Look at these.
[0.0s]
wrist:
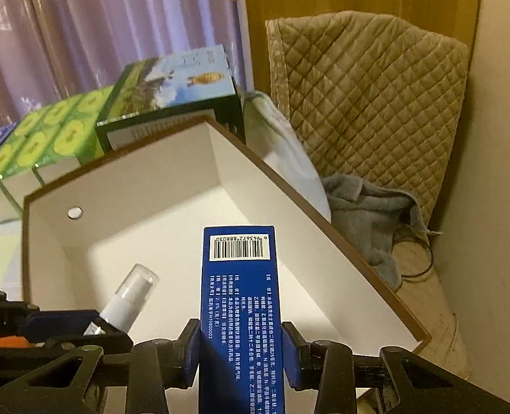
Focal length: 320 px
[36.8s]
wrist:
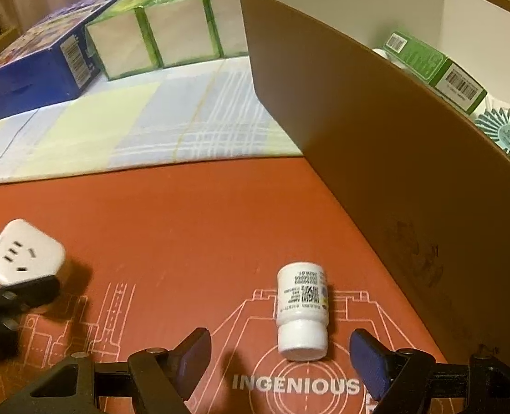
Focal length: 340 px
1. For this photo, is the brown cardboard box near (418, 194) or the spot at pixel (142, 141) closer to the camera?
That would be the brown cardboard box near (418, 194).
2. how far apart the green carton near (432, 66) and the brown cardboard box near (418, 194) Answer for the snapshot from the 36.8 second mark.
Around 162 millimetres.
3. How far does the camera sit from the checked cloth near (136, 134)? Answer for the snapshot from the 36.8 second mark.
About 321 millimetres from the camera.
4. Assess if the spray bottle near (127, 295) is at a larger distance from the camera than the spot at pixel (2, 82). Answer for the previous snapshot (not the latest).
no
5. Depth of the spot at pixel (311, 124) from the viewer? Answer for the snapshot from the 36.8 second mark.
Estimated at 224 millimetres.
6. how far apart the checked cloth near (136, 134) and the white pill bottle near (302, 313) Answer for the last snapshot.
The distance is about 249 millimetres.
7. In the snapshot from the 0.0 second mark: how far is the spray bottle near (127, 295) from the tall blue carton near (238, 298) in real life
About 84 millimetres.
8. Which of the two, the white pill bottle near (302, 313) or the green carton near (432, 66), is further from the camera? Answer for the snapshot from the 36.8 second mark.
It would be the green carton.
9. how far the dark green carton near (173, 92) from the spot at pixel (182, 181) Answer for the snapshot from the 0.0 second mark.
I'd say 131 millimetres.
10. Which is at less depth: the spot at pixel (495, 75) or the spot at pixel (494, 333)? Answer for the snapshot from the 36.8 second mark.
It's the spot at pixel (494, 333).
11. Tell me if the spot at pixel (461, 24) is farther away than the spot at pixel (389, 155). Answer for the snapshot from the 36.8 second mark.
yes
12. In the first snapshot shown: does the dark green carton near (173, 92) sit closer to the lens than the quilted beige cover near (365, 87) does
yes
